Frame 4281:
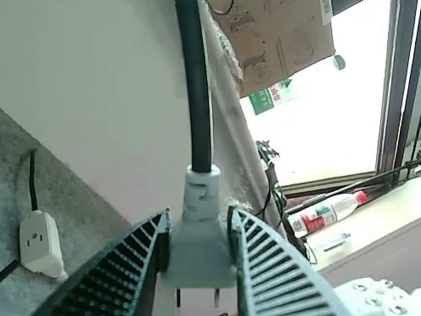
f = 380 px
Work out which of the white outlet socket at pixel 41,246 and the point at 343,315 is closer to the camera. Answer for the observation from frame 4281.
point at 343,315

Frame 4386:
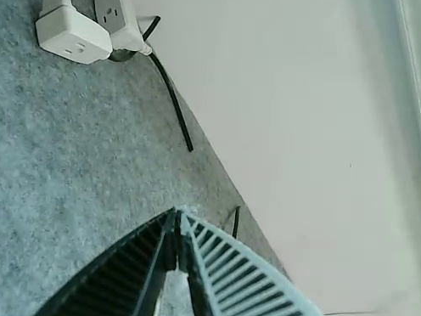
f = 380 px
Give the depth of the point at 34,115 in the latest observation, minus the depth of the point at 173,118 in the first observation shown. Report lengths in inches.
-12.2

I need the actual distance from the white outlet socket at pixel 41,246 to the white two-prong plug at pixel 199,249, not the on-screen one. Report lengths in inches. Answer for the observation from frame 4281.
9.9

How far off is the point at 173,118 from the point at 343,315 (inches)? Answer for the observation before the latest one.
19.2

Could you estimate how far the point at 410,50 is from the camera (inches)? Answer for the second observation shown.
16.7

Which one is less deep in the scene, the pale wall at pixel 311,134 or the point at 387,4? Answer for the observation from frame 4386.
point at 387,4

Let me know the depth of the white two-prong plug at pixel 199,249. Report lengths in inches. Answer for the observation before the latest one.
5.1

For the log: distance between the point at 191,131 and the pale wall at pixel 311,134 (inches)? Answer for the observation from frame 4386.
5.9

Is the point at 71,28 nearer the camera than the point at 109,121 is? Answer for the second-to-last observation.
Yep.

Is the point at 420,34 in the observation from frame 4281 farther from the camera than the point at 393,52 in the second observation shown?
Yep.

